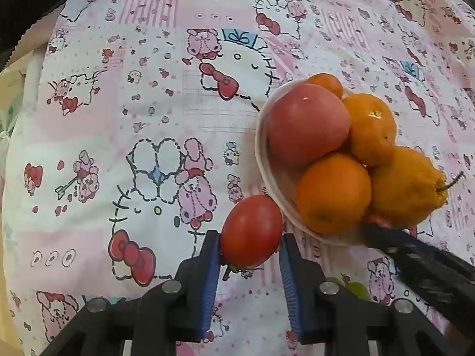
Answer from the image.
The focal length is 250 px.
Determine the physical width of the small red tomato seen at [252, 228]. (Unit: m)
Just about 0.027 meters.

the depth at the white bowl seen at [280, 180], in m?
Depth: 0.248 meters.

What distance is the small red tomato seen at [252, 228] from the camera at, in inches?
4.4 inches, roughly.

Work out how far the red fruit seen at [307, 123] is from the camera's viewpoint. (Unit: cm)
Roughly 20.4 centimeters.

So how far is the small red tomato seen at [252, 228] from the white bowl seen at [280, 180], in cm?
Just about 14.1 centimeters.

